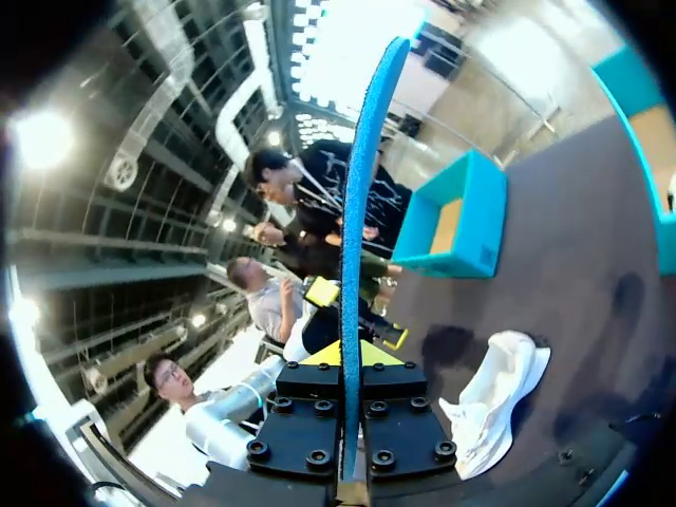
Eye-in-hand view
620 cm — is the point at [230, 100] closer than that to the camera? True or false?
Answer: true
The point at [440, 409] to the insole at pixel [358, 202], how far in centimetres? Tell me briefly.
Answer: It comes to 55 cm.
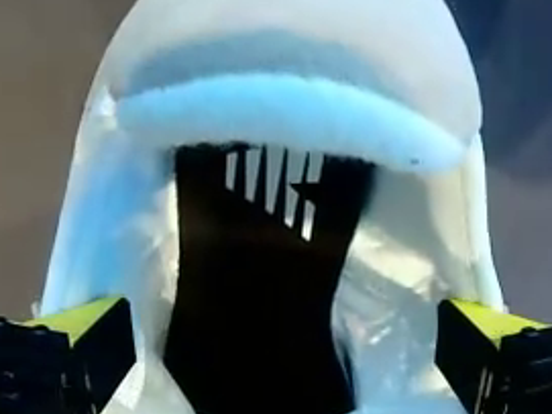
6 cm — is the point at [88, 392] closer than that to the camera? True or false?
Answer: false
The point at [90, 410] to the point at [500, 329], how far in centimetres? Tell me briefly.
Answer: It comes to 9 cm.
